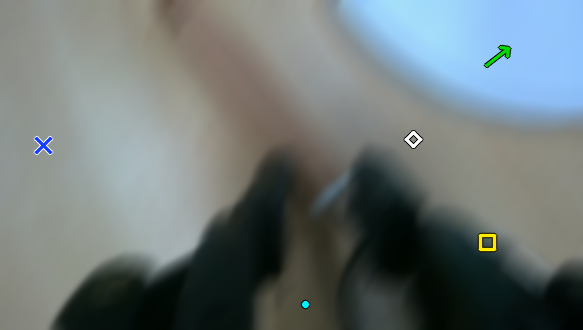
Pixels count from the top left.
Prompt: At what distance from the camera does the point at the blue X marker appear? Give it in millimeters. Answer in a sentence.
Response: The camera is separated from the point at the blue X marker by 128mm.

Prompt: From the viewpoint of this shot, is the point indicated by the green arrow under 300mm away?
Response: yes

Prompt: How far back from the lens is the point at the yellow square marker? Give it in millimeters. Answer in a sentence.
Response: The camera depth at the point at the yellow square marker is 132mm.

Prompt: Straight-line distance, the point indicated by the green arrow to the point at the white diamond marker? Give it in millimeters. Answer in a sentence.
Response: The point indicated by the green arrow and the point at the white diamond marker sit about 66mm from each other.

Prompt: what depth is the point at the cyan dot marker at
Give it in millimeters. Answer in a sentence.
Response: From the lens, the point at the cyan dot marker is about 121mm away.

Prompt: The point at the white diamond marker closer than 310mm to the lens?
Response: yes

